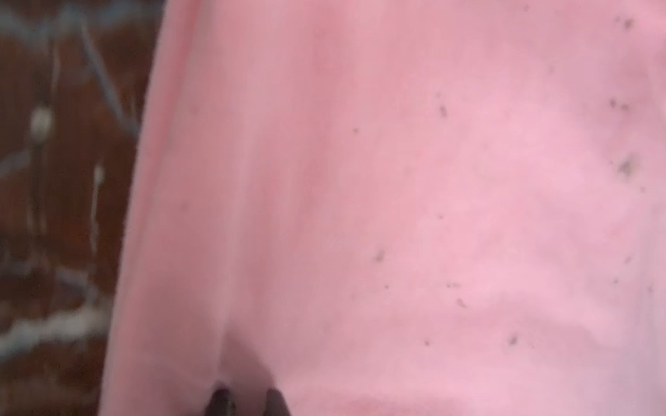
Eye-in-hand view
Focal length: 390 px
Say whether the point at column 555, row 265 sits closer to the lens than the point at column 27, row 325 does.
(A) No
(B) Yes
A
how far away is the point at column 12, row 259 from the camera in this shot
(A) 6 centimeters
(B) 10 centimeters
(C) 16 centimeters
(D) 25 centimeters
A
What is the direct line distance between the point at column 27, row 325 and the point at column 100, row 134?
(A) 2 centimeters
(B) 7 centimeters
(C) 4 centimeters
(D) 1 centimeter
C
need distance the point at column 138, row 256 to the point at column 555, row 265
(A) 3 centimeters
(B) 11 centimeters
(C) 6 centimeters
B
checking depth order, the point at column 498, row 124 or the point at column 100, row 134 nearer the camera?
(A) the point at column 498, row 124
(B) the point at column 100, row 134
B
